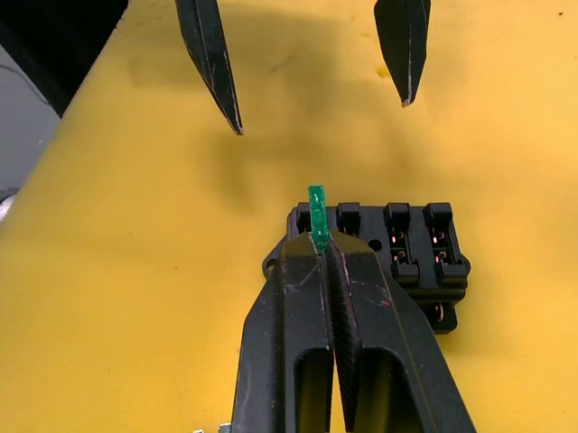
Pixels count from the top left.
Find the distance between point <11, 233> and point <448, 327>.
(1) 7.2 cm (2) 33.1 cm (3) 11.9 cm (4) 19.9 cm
4
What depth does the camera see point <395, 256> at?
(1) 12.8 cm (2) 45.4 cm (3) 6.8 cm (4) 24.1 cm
1
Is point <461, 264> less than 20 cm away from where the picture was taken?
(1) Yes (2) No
1
